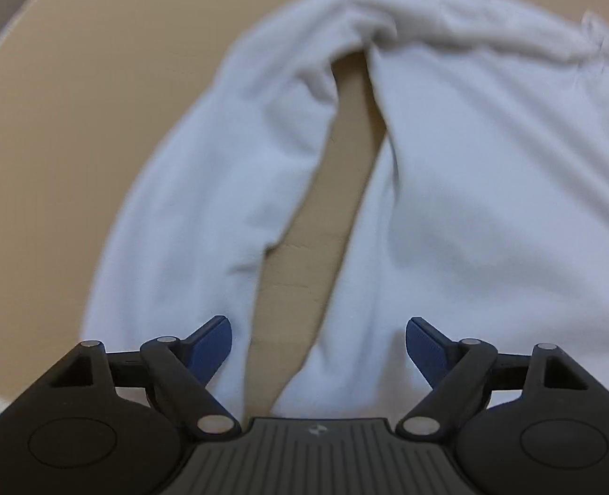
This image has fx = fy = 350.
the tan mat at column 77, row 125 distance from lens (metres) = 0.20
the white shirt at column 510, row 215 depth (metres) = 0.18
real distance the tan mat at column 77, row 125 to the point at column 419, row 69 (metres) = 0.24
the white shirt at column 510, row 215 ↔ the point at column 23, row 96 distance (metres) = 0.37
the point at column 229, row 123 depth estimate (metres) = 0.19
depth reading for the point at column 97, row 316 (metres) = 0.16
